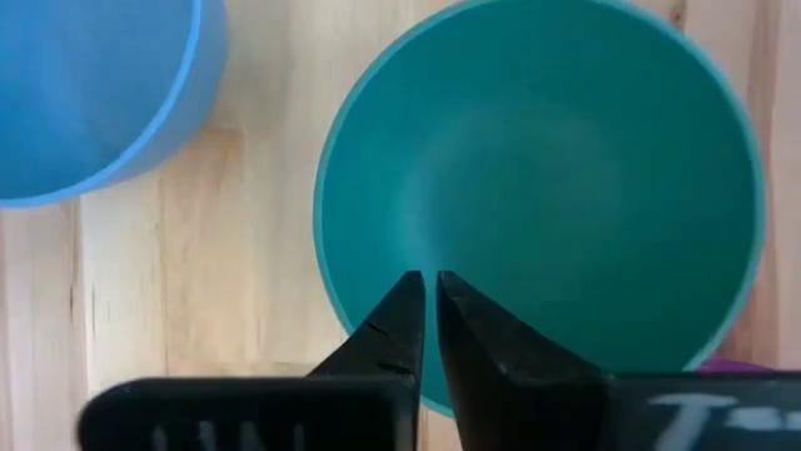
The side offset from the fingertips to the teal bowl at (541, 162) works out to 5.7 centimetres right.
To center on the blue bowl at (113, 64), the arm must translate left.
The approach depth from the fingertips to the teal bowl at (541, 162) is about 9.9 centimetres.
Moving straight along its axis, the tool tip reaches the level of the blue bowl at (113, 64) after 12.5 centimetres.
